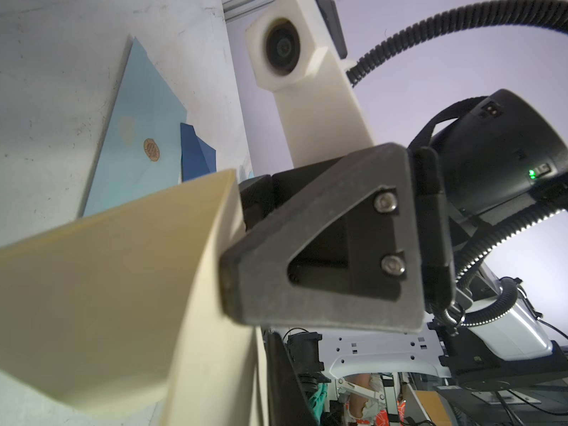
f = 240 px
**How far off is pixel [88, 130] from whoever took this picture (cm)? Don't use digits.**
nineteen centimetres

**How far away does pixel [488, 113] sit from the point where this was shot (cm)? Don't use digits.**
fifteen centimetres

**Estimate how far from the lens pixel [306, 194] is. Give it in cm. Don't use digits.**
seven centimetres

**Pixel [15, 206] and pixel [338, 70]: which of them is farther from the lens?**
pixel [15, 206]

**Is pixel [326, 35] further away from the camera than pixel [4, 39]? Write 1 for yes and 0 for no.**
0

**Pixel [326, 35] and pixel [306, 194]: distance (cm)? Don't use digits.**
eight centimetres

